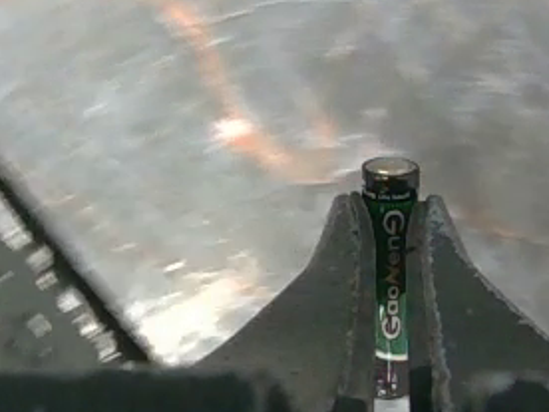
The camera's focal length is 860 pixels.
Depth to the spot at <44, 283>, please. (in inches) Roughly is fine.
8in
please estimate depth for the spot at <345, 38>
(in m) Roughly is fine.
0.17m
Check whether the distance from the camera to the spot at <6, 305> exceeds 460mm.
No
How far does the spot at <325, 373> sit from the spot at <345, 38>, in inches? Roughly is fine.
4in
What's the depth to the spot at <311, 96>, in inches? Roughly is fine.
7in
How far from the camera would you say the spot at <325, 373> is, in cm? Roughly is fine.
8cm
